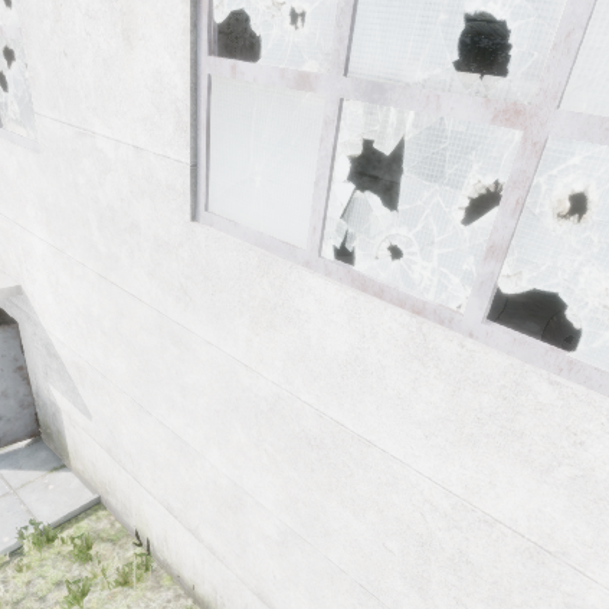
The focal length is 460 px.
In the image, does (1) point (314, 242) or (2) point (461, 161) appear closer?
(1) point (314, 242)

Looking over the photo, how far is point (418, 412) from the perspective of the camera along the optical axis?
2.68m

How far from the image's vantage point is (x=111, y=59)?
12.3 ft

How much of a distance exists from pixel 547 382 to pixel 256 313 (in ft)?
6.51

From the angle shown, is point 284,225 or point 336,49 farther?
point 284,225

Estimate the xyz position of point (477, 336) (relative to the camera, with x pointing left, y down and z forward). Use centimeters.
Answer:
(-91, 18, 239)

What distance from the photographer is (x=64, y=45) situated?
411 cm

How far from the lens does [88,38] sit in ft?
12.7

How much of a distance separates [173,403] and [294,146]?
14.8 meters

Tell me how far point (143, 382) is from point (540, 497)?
12.8ft

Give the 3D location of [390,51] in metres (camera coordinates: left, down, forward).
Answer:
(-3.45, -9.85, 19.05)

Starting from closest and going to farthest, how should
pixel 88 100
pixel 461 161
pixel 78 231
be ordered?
1. pixel 88 100
2. pixel 78 231
3. pixel 461 161

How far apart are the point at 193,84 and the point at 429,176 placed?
17.3m

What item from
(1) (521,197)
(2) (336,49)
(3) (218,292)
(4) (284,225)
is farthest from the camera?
(4) (284,225)

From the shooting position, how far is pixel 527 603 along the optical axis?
2499 mm

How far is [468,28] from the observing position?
52.9 ft

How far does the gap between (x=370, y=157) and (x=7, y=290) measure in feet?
56.1

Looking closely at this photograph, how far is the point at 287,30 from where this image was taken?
15.6 metres

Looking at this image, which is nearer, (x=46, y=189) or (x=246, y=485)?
(x=246, y=485)

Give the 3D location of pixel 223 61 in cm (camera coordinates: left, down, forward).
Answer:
(50, -151, 308)

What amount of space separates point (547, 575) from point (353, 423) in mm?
1390

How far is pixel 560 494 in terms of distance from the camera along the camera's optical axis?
7.31ft

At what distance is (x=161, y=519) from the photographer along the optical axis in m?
5.55
